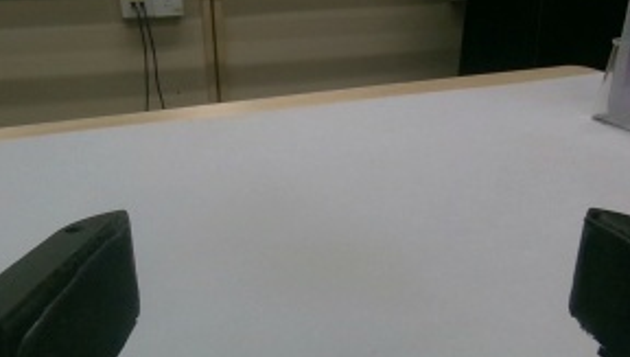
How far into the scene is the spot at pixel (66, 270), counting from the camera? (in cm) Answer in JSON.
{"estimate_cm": 6.9}
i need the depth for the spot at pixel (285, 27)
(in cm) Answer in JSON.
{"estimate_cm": 158.6}
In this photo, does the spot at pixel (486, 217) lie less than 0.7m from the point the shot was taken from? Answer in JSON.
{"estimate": true}
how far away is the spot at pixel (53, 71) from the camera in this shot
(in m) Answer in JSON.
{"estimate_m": 1.319}
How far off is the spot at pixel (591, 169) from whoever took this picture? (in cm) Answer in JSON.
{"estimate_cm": 36.3}
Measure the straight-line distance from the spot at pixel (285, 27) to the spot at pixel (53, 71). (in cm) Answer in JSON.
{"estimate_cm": 71.3}
